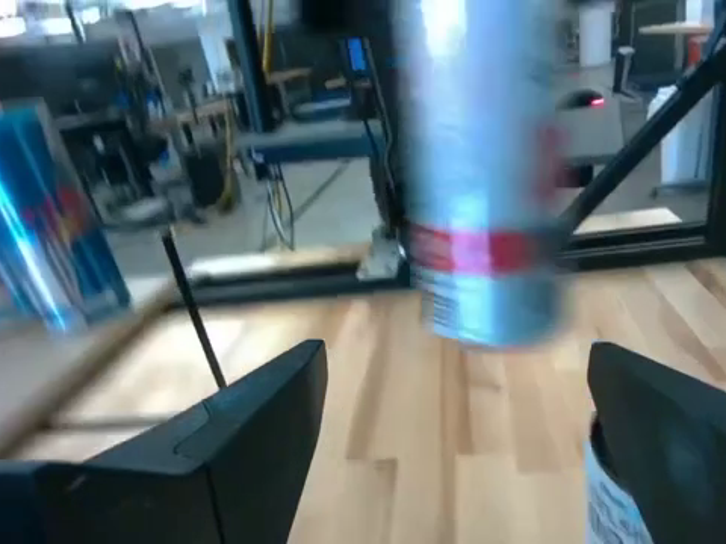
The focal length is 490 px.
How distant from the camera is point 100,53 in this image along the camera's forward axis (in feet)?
12.66

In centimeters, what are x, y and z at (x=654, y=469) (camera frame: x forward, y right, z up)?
(7.7, 4.9, -3.3)

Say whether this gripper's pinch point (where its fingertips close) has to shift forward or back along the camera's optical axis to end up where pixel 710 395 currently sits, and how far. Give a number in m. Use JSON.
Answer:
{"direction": "back", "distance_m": 0.036}

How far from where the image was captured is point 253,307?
0.65m

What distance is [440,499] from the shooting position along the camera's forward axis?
323 mm

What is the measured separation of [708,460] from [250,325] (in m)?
0.57

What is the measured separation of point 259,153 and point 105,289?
0.78 metres

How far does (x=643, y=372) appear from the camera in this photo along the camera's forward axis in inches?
3.23

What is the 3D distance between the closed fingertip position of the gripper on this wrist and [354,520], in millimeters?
262

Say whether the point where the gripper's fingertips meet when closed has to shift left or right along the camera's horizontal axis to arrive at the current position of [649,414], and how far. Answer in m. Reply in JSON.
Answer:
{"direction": "right", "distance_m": 0.027}

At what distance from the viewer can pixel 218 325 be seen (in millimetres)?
625

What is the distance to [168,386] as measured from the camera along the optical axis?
20.56 inches

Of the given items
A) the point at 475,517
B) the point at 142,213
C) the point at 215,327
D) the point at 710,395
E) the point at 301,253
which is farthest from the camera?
the point at 142,213

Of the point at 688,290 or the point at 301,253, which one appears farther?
the point at 301,253

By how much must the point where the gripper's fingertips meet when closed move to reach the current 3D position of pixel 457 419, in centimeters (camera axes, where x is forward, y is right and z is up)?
(27.9, 5.5, -9.8)

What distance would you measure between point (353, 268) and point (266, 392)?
583mm

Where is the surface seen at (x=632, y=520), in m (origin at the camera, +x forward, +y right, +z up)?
(0.129, 0.076, -0.070)

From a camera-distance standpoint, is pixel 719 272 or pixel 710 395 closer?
pixel 710 395

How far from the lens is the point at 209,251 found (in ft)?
11.39

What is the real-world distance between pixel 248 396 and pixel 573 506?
0.29 m

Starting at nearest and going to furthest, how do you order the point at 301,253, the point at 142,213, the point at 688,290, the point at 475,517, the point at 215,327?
the point at 475,517 < the point at 688,290 < the point at 215,327 < the point at 301,253 < the point at 142,213

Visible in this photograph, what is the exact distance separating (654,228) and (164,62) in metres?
5.22

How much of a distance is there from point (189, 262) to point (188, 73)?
2.58 metres

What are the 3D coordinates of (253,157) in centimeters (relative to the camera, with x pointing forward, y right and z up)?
(109.2, -23.4, 24.7)

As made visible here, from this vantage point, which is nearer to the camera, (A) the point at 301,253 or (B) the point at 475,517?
(B) the point at 475,517

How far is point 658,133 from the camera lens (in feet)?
1.60

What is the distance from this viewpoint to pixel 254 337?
0.58 m
